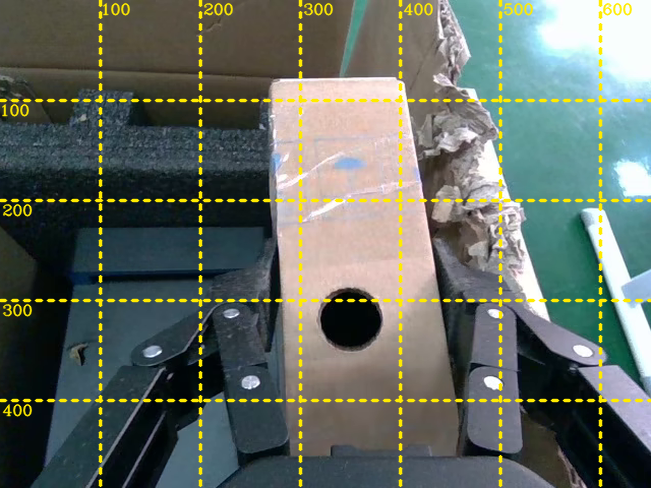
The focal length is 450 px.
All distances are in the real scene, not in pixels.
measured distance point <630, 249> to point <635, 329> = 26.4 centimeters
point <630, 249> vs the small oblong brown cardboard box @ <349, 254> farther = Point <630, 249>
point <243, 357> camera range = 9.7 centimeters
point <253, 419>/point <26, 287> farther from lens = Point <26, 287>
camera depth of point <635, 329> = 105.2 centimeters
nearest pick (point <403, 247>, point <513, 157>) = Point <403, 247>
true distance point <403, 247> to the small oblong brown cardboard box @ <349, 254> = 1.7 centimeters
